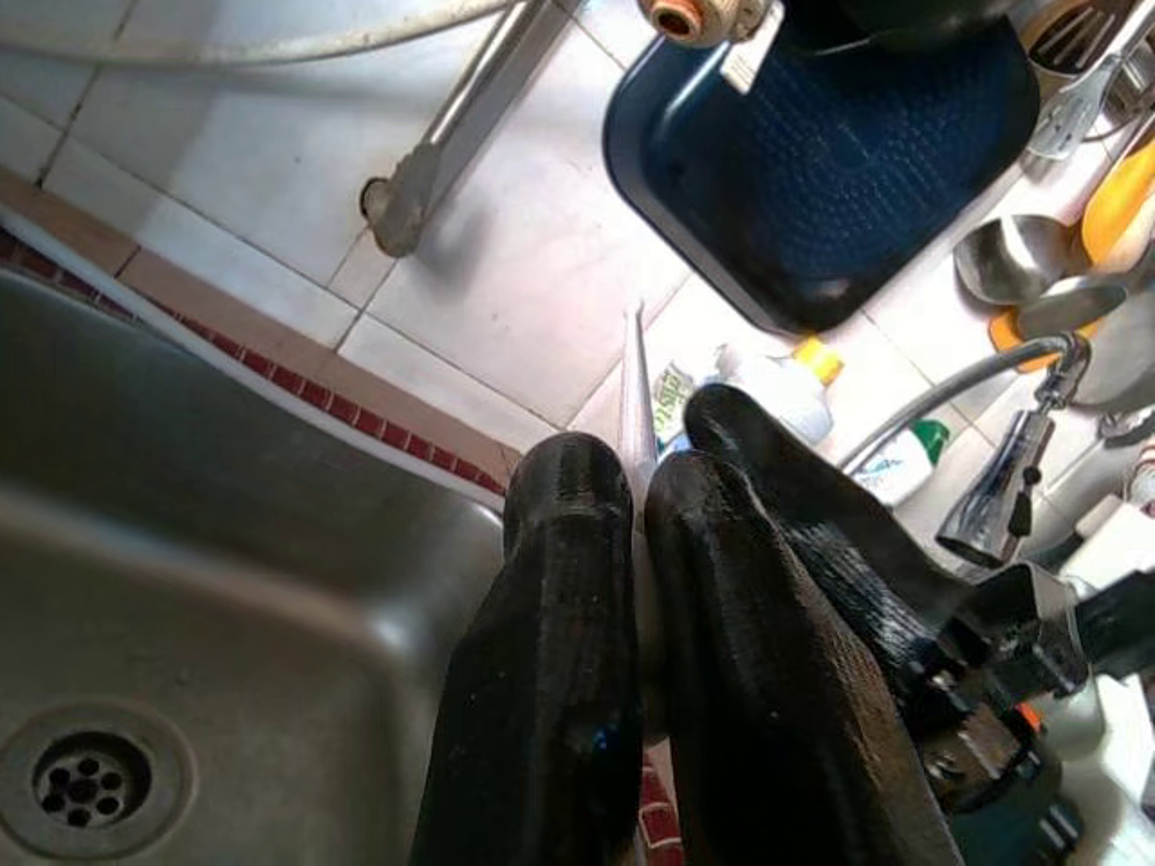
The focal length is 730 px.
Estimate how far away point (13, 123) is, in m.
0.381
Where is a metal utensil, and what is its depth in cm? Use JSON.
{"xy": [1013, 257], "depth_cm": 57.3}
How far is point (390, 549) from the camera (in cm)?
48.1
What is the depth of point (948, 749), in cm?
12.6
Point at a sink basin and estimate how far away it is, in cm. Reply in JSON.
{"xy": [239, 596], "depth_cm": 45.8}
